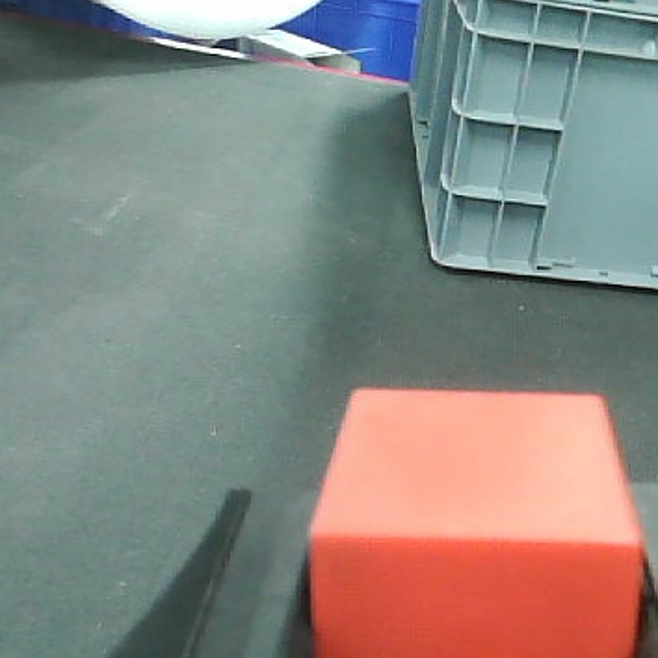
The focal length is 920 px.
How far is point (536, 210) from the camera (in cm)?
75.8
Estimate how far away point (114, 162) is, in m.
0.875
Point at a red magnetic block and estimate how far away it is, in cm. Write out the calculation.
Pixel: (476, 573)
Edge pixels: (309, 581), (642, 581)
Apparent size = 642 - 309 = 333 px
Actual size ~ 3.2 cm
Depth = focal length * actual size / apparent size = 920 * 3.2 / 333 = 8.8 cm
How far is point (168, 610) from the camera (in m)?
0.087
